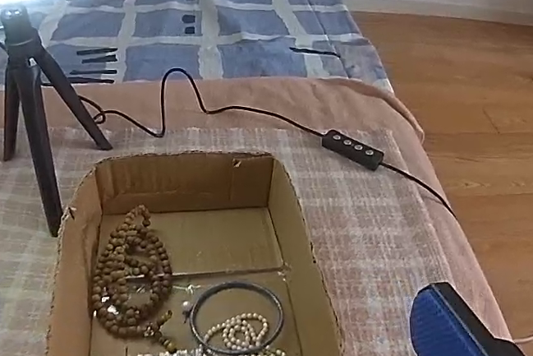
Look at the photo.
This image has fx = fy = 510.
[INFO] grip width for the beads (metres): 0.067
[INFO] depth at the box (metres): 0.313
